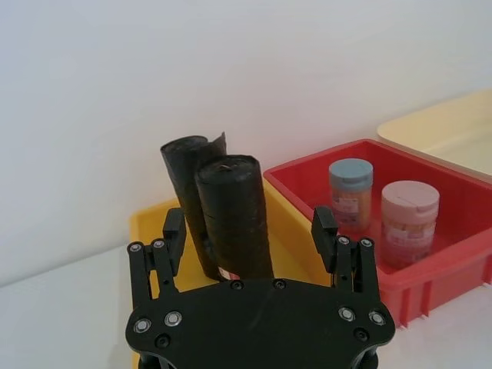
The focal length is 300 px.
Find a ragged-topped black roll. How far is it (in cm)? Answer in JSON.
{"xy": [229, 184], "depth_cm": 20.8}
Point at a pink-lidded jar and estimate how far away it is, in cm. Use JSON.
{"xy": [409, 201], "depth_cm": 28.3}
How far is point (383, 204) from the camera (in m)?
0.304
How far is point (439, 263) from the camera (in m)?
0.229
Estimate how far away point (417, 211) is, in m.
0.276
